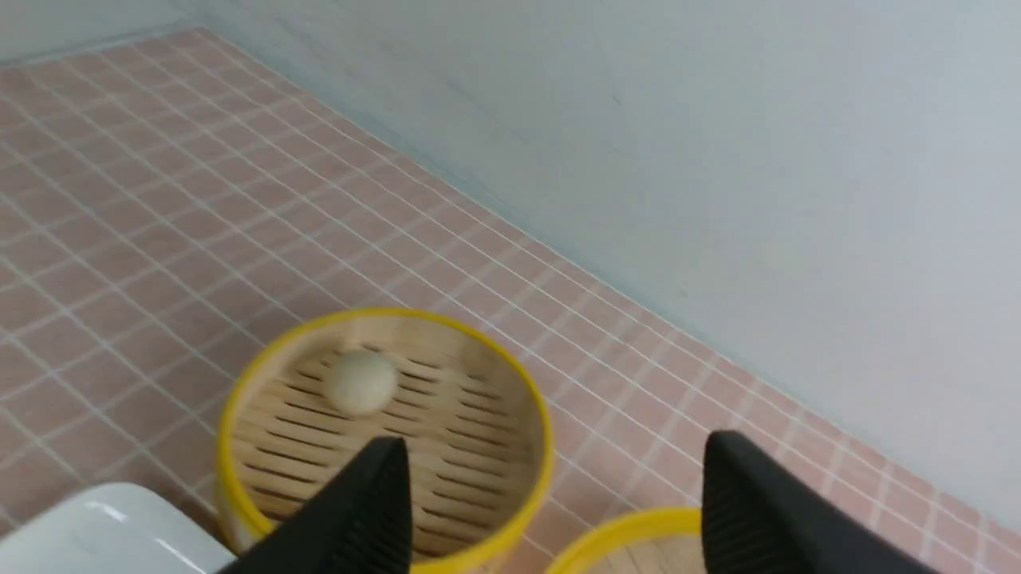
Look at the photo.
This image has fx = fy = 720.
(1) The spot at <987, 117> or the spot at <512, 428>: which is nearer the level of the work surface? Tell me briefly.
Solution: The spot at <512, 428> is lower.
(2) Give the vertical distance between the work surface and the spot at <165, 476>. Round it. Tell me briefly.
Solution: It's 0 centimeters up.
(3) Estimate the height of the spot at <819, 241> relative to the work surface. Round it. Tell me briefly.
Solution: It's 17 centimeters up.
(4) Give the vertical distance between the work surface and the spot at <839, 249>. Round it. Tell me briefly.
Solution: Its height is 17 centimeters.
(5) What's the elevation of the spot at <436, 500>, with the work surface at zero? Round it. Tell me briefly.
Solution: Its height is 3 centimeters.
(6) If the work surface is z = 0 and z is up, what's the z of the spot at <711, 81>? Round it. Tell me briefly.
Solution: Its height is 25 centimeters.
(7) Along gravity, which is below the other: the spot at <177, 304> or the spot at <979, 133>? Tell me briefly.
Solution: The spot at <177, 304> is lower.
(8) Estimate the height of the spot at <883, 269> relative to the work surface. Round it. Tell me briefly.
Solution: It's 17 centimeters up.
